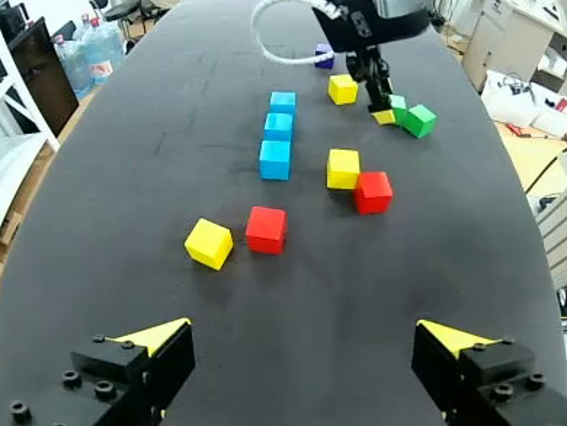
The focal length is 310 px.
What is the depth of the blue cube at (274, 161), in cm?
32.6
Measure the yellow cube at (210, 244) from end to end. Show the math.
Real size: about 3.8 cm
Opposite edges: (190, 234), (228, 253)
Apparent size = sqrt((228 - 190)^2 + (253 - 234)^2) = 42 px
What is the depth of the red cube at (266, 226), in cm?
28.2
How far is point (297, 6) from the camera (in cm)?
62.6
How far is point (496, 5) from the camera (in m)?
1.35
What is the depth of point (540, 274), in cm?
28.3
